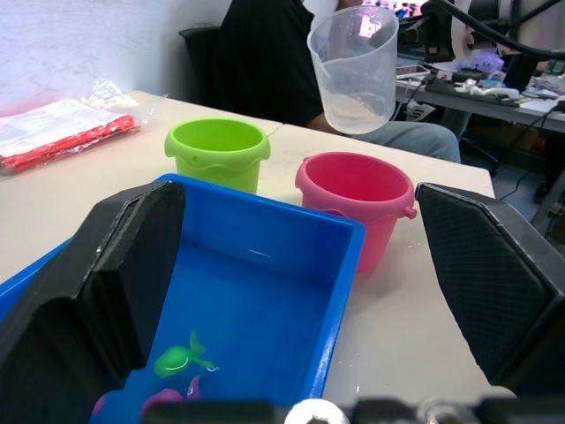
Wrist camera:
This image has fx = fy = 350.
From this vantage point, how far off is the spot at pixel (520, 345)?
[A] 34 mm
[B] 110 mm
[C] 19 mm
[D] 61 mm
[D]
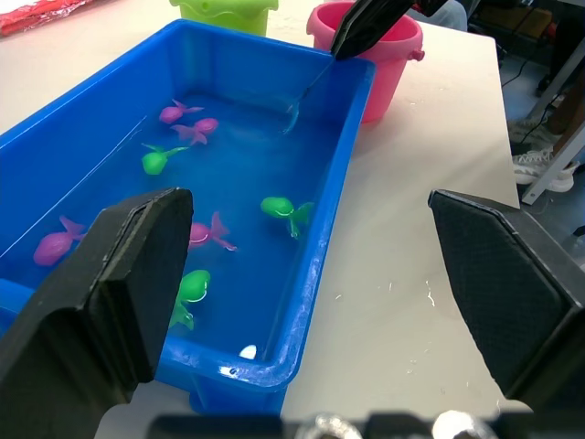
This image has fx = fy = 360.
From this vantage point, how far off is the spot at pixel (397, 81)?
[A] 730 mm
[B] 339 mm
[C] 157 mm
[B]
